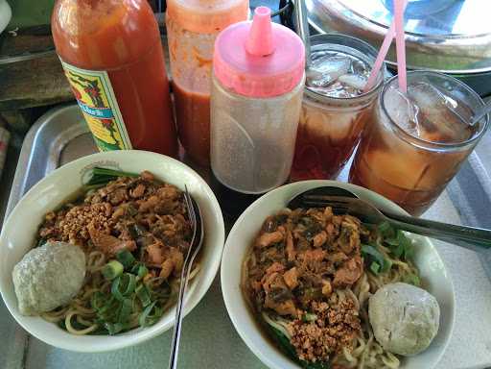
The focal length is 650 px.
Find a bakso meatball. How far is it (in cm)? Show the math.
Position in the image: (48, 277)
Edges: (19, 304), (80, 248)
Apparent span = √((80 − 19)² + (304 − 248)²) = 83 px
True span ≈ 5.6 cm
Distance = focal length × true span ÷ apparent span = 650 × 5.6 ÷ 83 = 43.9 cm
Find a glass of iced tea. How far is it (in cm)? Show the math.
Position in the image: (333, 105)
Edges: (315, 178), (350, 37)
Apparent span = √((350 − 315)² + (178 − 37)²) = 145 px
True span ≈ 11.7 cm
Distance = focal length × true span ÷ apparent span = 650 × 11.7 ÷ 145 = 52.4 cm
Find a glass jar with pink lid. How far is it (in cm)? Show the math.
Position in the image: (256, 103)
Edges: (248, 193), (264, 7)
Apparent span = √((264 − 248)² + (193 − 7)²) = 187 px
True span ≈ 13.3 cm
Distance = focal length × true span ÷ apparent span = 650 × 13.3 ÷ 187 = 46.2 cm
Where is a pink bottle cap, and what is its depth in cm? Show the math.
Position in the image: (259, 57)
Edges: (215, 53), (304, 61)
Apparent span = √((304 − 215)² + (61 − 53)²) = 89 px
True span ≈ 6.0 cm
Distance = focal length × true span ÷ apparent span = 650 × 6.0 ÷ 89 = 43.8 cm
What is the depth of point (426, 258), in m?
0.489
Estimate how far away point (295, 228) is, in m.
0.501
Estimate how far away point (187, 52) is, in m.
0.507
